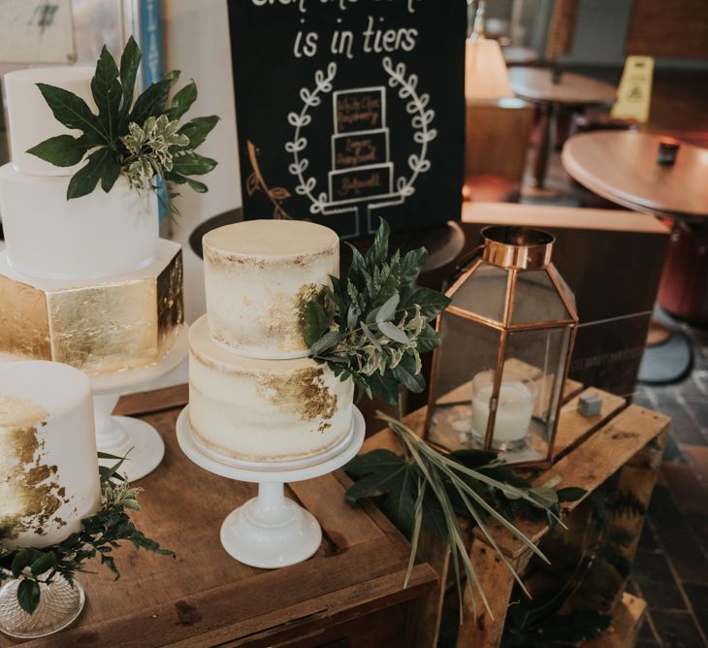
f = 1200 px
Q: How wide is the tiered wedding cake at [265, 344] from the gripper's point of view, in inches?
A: 7.2 in
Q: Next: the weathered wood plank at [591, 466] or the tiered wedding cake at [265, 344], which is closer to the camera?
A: the tiered wedding cake
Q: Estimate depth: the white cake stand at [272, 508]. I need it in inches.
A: 58.0 in
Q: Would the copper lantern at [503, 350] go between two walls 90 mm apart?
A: nope
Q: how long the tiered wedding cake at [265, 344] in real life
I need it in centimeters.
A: 27.0 cm
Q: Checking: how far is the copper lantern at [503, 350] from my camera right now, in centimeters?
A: 158.5 cm
